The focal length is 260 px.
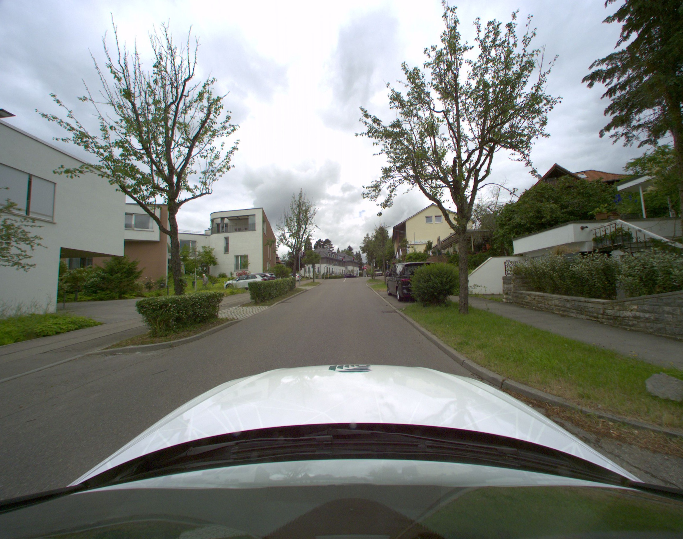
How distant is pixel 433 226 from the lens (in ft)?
130

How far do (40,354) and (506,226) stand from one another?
21.1m

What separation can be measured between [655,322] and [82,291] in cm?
3352

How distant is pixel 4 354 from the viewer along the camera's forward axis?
224 inches

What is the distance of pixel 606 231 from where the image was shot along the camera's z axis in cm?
1045

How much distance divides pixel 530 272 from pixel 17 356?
14640 mm

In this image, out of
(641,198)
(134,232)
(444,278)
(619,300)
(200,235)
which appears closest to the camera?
(619,300)

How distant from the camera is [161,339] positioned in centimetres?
608

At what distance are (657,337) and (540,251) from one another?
363 inches

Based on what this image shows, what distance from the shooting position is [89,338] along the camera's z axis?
707cm

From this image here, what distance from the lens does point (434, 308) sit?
8.28 m

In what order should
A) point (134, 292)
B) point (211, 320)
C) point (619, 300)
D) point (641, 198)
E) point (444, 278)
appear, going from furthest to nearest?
point (134, 292) → point (641, 198) → point (444, 278) → point (211, 320) → point (619, 300)

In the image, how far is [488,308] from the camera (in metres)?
8.03

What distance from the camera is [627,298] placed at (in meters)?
5.86

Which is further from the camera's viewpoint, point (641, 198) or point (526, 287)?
point (641, 198)

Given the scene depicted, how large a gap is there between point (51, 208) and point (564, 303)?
68.6 ft

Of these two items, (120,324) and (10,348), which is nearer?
(10,348)

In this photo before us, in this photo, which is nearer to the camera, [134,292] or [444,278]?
[444,278]

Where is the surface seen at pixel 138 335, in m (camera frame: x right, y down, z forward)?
(-5.27, 1.71, 6.50)

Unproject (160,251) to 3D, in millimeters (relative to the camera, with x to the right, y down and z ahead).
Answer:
(-19460, -1750, 26753)

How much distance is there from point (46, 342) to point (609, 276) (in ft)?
49.0

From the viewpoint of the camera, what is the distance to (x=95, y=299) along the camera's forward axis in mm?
19837

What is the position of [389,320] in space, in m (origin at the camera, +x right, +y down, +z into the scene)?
(1.32, 1.60, 7.80)
